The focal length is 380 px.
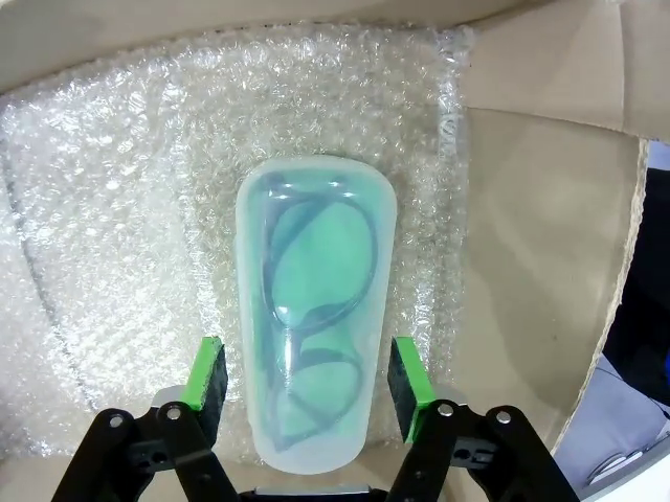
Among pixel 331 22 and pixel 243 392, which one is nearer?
pixel 331 22

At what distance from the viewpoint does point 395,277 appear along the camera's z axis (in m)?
0.172

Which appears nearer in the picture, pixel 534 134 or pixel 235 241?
pixel 534 134

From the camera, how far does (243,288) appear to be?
15.0 centimetres

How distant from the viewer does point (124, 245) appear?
15.5 centimetres

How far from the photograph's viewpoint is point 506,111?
0.401 feet

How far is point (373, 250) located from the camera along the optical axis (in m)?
0.150

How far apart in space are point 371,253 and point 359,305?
0.023 metres

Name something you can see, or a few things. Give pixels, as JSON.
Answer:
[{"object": "mint-green glasses case", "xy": [314, 282]}]

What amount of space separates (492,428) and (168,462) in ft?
0.300

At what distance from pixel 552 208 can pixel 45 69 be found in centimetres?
19.8

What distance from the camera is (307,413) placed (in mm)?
179

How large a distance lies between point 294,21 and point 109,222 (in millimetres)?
117

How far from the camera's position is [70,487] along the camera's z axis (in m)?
0.060

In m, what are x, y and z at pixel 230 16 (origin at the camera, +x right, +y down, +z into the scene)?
(-0.037, -0.084, 0.109)

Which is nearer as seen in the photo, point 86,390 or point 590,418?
point 86,390

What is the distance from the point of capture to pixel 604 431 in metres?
1.534

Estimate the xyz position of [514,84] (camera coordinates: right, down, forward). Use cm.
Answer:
(6.3, -6.1, 11.3)
